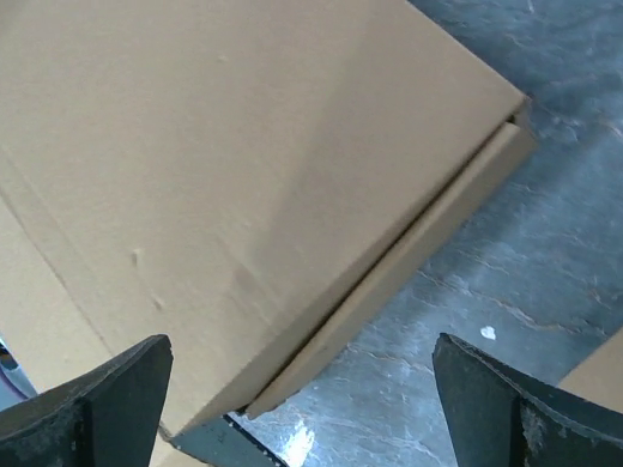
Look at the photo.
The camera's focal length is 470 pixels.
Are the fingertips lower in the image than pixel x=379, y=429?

No.

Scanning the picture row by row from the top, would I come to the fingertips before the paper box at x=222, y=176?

No.

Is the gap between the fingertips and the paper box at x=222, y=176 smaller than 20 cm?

Yes.

